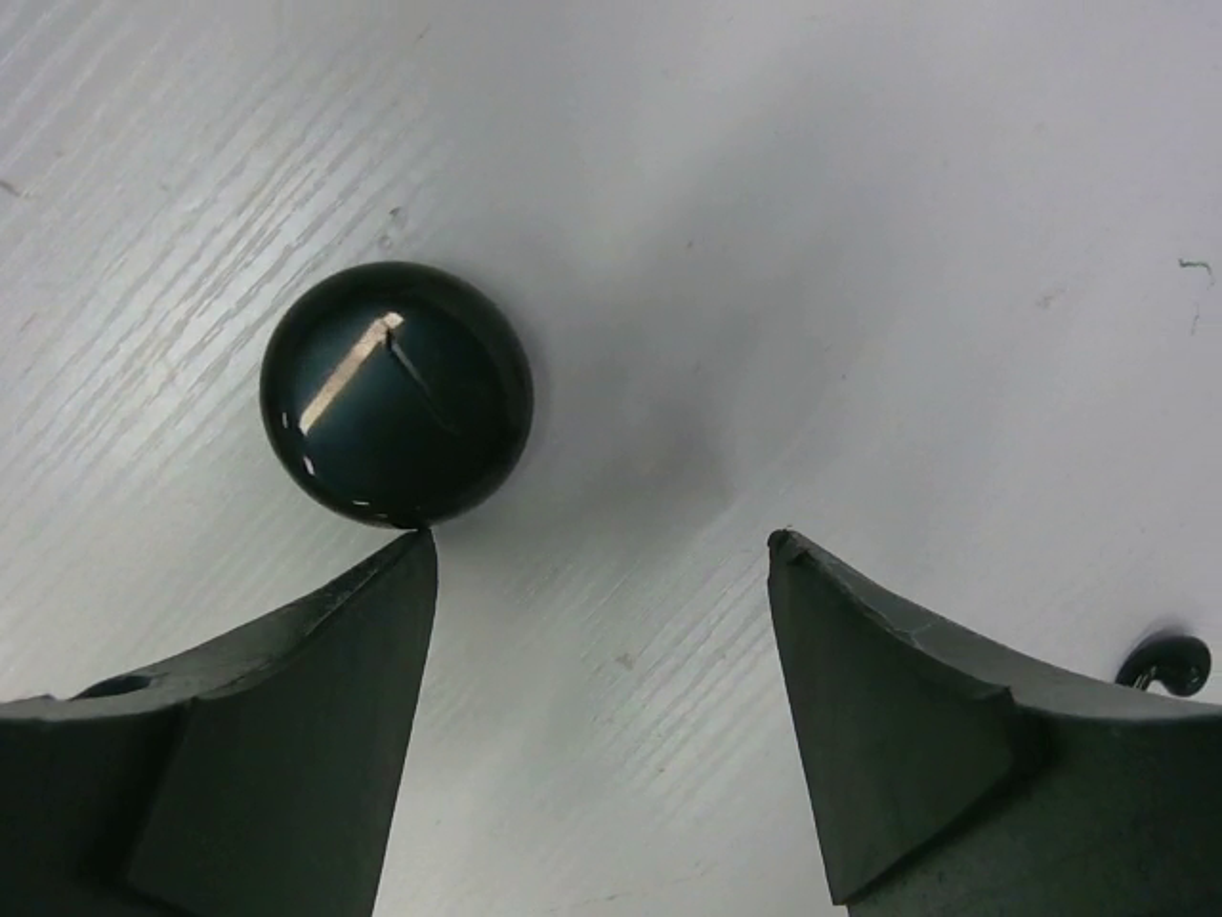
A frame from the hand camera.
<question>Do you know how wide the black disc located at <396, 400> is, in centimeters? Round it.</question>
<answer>~5 cm.</answer>
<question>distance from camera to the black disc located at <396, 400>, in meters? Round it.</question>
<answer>~0.13 m.</answer>
